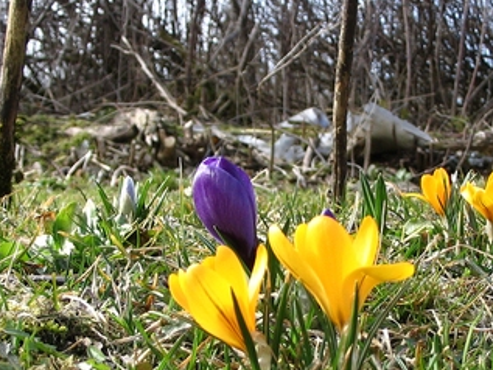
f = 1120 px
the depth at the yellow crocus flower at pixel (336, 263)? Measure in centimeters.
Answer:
Roughly 40.6 centimeters from the viewpoint.
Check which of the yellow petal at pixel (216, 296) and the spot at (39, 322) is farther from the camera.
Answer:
The spot at (39, 322).
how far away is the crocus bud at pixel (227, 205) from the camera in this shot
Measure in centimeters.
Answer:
Maybe 44.5 centimeters.
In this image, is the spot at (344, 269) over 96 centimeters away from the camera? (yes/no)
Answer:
No
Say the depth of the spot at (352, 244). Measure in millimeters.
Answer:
Depth: 409 millimeters.
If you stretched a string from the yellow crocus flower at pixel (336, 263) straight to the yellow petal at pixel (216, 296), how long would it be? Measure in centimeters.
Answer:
That's roughly 4.5 centimeters.
